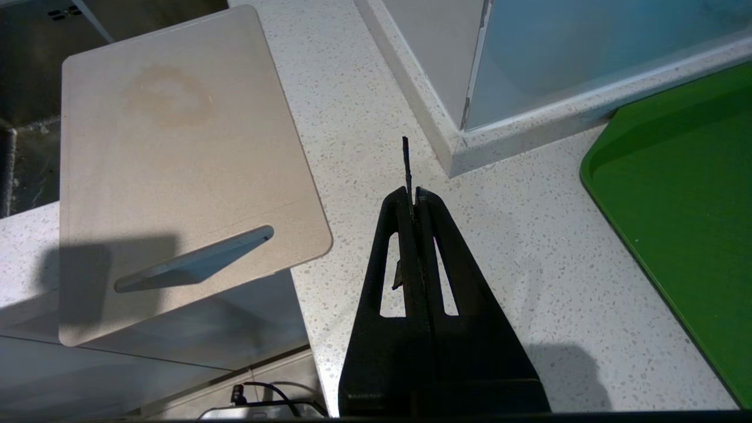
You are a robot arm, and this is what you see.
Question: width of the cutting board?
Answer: Looks like 0.247 m.

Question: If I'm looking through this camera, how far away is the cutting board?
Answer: 0.395 m.

